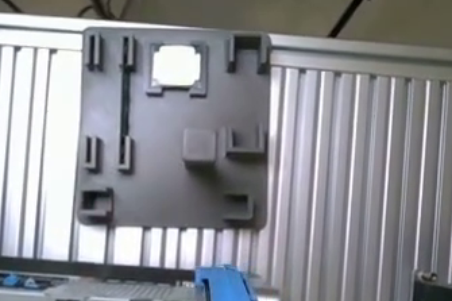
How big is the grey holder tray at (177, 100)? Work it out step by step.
True span ≈ 21.5 cm
Opposite edges: (170, 226), (176, 30)
Span in pixels = √((176 - 170)² + (226 - 30)²) = 196 px
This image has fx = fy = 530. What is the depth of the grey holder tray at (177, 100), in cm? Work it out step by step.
Depth = focal length × true span / span in pixels = 530 × 21.5 / 196 = 58.1 cm
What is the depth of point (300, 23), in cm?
144.9
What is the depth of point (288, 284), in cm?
59.0
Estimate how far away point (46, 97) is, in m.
0.587
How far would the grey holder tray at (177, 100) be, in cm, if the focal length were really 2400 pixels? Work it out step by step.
Depth = focal length × true span / span in pixels = 2400 × 21.5 / 196 = 263.3 cm
